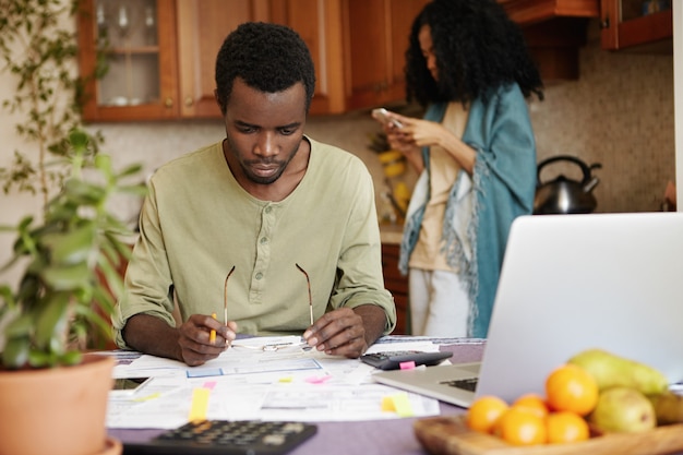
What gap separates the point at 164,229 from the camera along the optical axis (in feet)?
6.02

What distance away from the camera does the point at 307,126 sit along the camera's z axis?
496 centimetres

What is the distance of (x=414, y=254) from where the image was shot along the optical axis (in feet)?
9.81

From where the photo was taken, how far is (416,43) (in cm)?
314

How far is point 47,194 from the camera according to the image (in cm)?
458

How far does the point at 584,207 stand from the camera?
2891 mm

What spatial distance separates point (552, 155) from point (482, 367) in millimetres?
2494

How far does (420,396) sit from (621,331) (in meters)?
0.27

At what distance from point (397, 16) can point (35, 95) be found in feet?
6.31

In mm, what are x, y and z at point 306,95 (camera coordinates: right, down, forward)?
(-69, -257, 1740)

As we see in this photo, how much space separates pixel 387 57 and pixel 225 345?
2.76 meters

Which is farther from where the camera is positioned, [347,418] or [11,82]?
[11,82]

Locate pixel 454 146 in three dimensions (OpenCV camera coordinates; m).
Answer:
(0.36, -0.26, 2.83)

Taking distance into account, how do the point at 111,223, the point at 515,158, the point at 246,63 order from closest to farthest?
the point at 111,223 < the point at 246,63 < the point at 515,158

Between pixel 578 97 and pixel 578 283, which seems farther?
pixel 578 97

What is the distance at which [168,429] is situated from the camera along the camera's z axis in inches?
40.7

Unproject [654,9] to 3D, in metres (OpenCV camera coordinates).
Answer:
(0.87, -0.61, 2.49)

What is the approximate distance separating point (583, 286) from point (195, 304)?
1.01m

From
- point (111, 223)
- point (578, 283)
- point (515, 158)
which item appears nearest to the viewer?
point (111, 223)

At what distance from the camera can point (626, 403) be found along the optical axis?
0.89 m

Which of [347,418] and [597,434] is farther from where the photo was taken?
[347,418]

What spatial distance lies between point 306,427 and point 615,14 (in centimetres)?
206

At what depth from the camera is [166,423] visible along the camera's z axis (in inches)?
41.6
